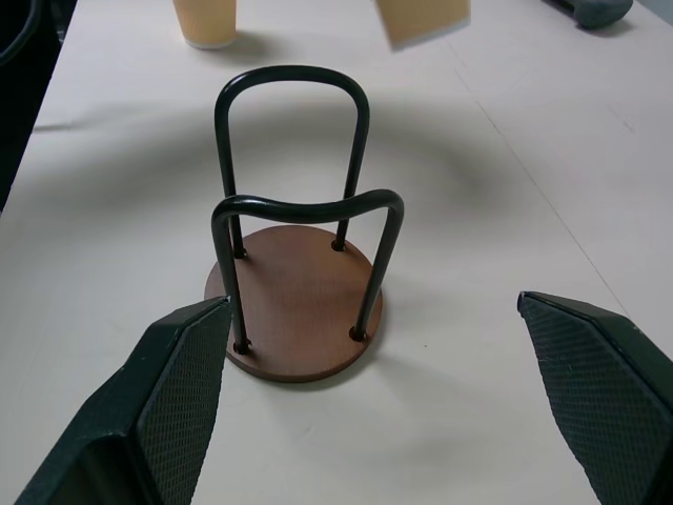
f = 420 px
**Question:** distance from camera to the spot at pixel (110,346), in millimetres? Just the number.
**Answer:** 221

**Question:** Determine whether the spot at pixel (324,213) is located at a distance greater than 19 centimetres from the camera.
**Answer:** no

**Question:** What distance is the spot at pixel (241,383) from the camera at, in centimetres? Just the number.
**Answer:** 21.6

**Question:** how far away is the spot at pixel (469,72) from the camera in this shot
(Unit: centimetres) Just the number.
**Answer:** 44.2

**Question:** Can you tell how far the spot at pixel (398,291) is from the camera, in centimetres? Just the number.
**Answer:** 25.9

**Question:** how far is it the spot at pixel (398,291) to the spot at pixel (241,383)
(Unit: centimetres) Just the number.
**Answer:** 10.8

